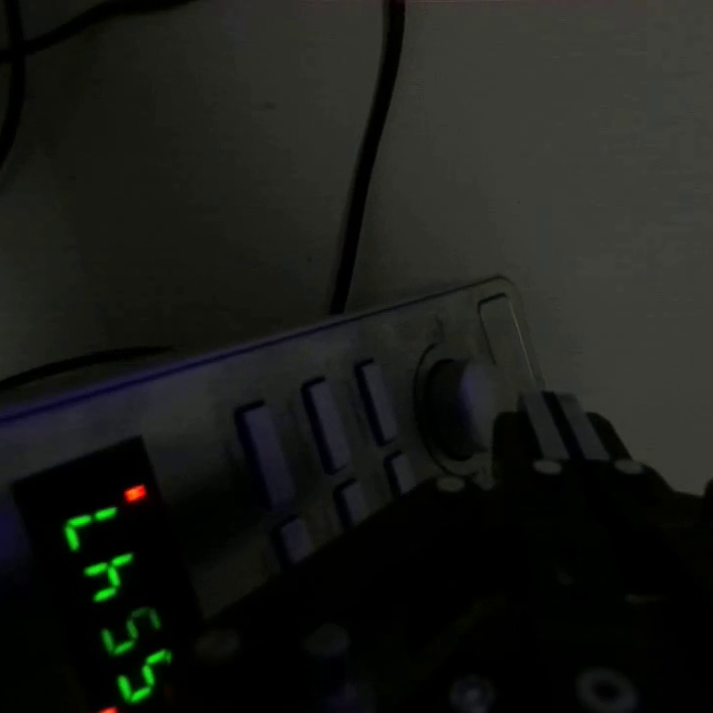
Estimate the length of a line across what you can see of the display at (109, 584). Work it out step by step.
Actual size ≈ 2.3 cm
Opposite edges: (54, 602), (181, 561)
Apparent size = √((181 − 54)² + (602 − 561)²) = 133 px
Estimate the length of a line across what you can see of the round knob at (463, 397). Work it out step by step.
Actual size ≈ 3.2 cm
Opposite edges: (463, 360), (463, 458)
Apparent size = 458 − 360 = 98 px
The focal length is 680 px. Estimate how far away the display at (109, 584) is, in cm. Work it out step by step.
Depth = focal length × actual size ÷ apparent size = 680 × 2.3 ÷ 133 = 11.8 cm
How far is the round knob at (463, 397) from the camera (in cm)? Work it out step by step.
Depth = focal length × actual size ÷ apparent size = 680 × 3.2 ÷ 98 = 22.2 cm
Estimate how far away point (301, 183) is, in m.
0.356
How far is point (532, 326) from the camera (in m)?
0.301
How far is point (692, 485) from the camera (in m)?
0.277
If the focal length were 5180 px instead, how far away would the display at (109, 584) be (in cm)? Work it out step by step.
Depth = focal length × actual size ÷ apparent size = 5180 × 2.3 ÷ 133 = 89.6 cm
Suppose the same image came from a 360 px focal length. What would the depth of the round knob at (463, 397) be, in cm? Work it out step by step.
Depth = focal length × actual size ÷ apparent size = 360 × 3.2 ÷ 98 = 11.8 cm
